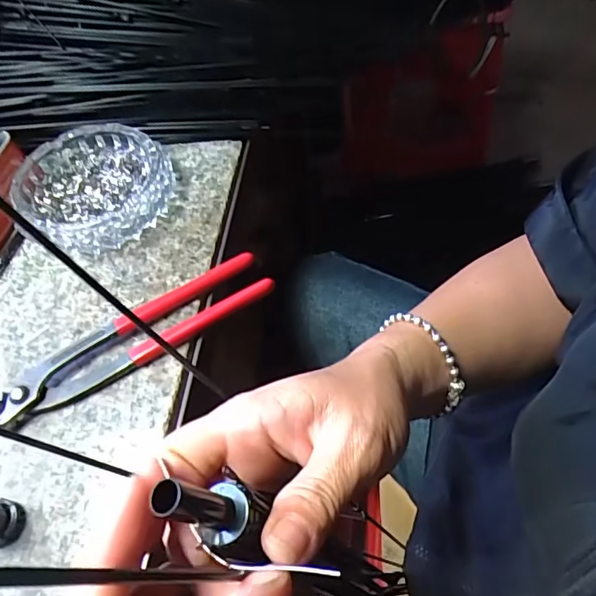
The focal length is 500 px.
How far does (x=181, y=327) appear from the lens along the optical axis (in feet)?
1.094

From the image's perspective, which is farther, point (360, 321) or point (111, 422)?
point (360, 321)

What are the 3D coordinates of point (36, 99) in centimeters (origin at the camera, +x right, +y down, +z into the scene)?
(-21.8, -16.5, 40.9)

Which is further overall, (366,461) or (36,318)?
(36,318)

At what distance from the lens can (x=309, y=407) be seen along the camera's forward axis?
0.194 m

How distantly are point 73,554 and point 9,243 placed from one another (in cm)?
24.9

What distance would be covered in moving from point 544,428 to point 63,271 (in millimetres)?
339

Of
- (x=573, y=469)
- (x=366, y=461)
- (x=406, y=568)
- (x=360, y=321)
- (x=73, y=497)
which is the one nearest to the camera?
(x=366, y=461)

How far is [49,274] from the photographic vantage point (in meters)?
0.378

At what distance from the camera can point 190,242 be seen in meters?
0.386

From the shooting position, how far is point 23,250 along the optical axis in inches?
15.41

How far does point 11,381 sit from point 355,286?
0.318 meters

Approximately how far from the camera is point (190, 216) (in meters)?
0.401

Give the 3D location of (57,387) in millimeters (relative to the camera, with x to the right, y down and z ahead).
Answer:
(-157, 58, 322)

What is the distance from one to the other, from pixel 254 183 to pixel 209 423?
1.057 meters

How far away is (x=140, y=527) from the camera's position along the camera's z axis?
14.2cm

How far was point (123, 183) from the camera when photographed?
1.343 ft

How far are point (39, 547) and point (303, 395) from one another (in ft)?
0.645

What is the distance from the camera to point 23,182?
15.72 inches

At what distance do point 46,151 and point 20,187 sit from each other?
0.043 meters

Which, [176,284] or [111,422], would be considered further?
[176,284]

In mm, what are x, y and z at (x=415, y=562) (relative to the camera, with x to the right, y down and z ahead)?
(78, 177, 336)

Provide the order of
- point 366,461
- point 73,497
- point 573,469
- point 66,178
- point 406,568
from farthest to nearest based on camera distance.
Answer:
point 66,178
point 406,568
point 73,497
point 573,469
point 366,461
